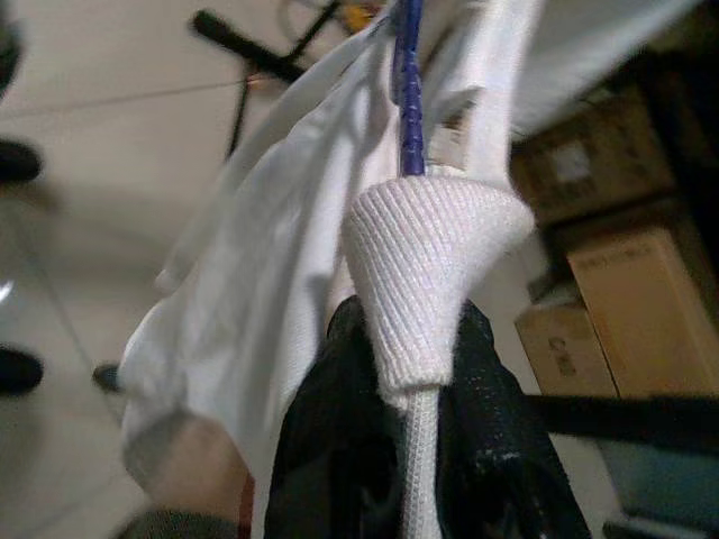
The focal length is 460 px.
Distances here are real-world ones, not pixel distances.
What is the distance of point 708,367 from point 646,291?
0.625ft

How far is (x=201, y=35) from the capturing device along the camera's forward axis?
3.027ft

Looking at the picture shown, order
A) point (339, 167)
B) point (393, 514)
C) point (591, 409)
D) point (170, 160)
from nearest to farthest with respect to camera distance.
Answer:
point (393, 514) < point (339, 167) < point (591, 409) < point (170, 160)

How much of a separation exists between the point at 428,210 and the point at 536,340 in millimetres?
1262

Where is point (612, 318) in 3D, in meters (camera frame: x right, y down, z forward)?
(0.591, 0.126, 1.046)

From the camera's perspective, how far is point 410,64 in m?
0.126

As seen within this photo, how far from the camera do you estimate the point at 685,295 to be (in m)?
0.945

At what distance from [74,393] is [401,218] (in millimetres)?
796

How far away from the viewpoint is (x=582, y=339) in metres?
1.117

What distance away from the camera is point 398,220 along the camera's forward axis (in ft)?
0.216

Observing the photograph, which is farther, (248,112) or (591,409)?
(248,112)

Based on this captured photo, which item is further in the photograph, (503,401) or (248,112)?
(248,112)

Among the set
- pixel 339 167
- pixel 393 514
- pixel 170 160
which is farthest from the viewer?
pixel 170 160

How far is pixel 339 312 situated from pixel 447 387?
2.1 centimetres

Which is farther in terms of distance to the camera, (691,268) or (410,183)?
(691,268)

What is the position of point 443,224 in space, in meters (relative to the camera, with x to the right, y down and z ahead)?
(0.012, -0.006, 0.065)

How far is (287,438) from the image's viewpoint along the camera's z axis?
62mm

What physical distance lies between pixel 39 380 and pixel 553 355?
112.4cm

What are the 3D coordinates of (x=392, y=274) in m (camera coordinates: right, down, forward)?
(0.005, 0.001, 0.064)

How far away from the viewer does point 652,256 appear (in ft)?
3.128

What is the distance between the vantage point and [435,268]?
0.064 meters

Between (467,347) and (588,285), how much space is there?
113.5 centimetres

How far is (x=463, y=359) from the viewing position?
6.3 cm
